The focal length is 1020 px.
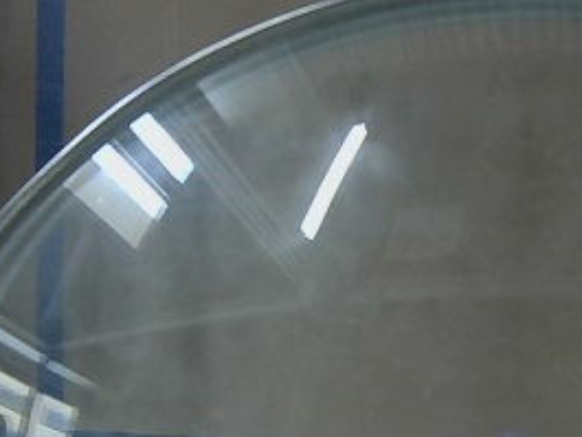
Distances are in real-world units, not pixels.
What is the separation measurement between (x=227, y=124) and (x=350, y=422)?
7.50 inches

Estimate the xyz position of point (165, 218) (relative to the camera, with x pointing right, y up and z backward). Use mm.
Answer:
(-28, 0, -238)

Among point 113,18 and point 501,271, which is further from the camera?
point 113,18

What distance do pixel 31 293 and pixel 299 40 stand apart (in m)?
0.078

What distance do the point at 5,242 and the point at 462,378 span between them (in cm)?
20.6

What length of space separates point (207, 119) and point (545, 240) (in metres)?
0.155

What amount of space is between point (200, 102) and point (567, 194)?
147 mm

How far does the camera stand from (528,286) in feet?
1.163

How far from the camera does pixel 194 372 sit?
0.354 m

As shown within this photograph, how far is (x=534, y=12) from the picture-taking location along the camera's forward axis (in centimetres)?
21.4

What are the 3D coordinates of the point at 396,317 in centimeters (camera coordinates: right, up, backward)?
(3.7, -3.5, -35.8)

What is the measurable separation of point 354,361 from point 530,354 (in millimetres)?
66

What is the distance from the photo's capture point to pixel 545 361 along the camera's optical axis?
1.216 feet

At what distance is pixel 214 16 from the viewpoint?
0.384 meters

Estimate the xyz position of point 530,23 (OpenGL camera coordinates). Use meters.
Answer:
(0.051, 0.042, -0.217)

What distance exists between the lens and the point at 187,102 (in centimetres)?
21.5

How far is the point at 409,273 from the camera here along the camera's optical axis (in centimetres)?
33.3

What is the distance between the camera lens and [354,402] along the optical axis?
0.378 meters

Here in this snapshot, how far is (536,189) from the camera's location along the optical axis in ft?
1.029
